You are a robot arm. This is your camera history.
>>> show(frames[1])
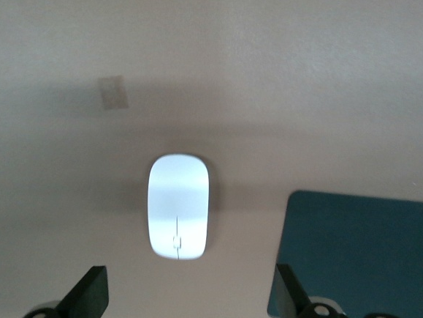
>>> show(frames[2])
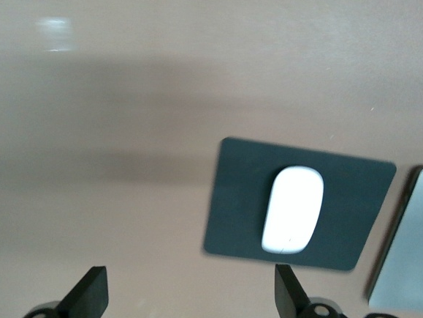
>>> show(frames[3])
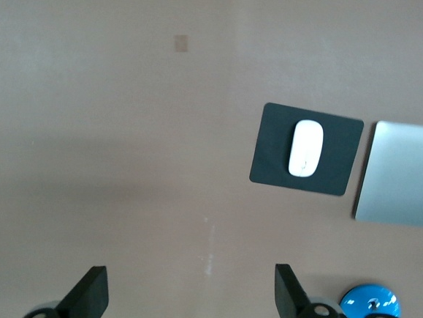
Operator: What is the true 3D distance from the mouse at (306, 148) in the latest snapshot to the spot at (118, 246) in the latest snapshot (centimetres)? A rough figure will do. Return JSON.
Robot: {"estimate_cm": 44}
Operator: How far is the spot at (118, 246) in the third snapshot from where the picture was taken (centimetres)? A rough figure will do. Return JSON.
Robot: {"estimate_cm": 60}
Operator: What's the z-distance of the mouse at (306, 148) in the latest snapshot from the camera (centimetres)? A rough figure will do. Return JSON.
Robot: {"estimate_cm": 55}
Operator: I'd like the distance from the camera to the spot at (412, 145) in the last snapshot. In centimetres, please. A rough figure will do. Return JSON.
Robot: {"estimate_cm": 57}
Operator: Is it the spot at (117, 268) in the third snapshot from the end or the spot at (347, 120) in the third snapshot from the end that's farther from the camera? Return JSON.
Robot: {"estimate": "spot at (117, 268) in the third snapshot from the end"}
